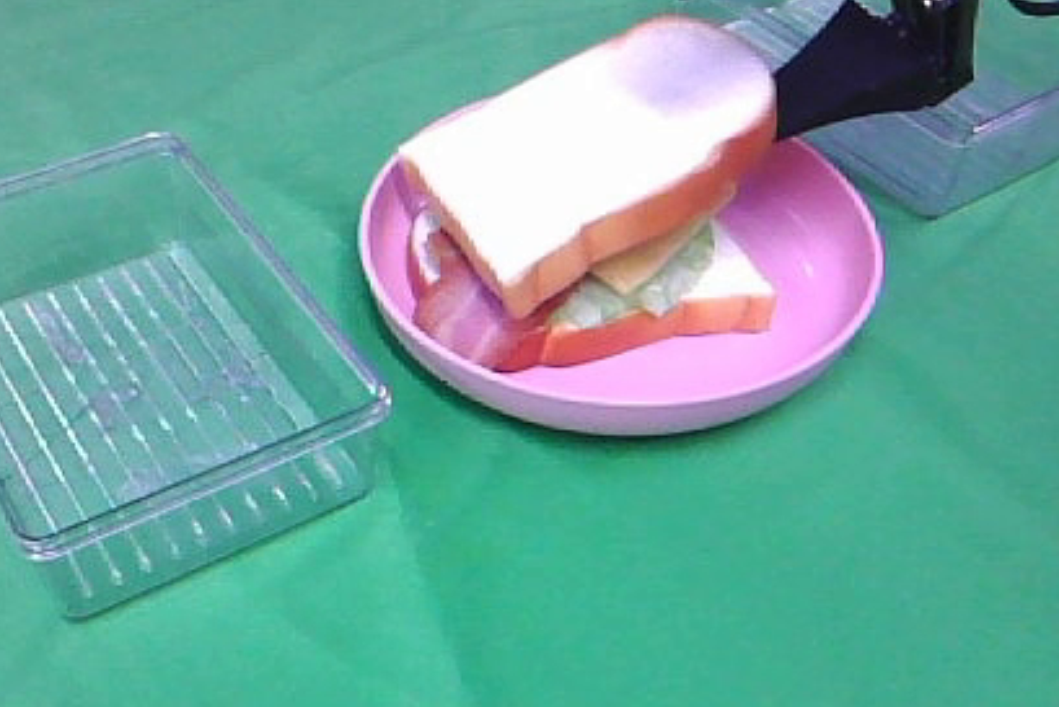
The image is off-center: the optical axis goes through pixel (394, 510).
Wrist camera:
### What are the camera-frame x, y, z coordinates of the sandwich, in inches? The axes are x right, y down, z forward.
(2.5, -4.0, 18.5)

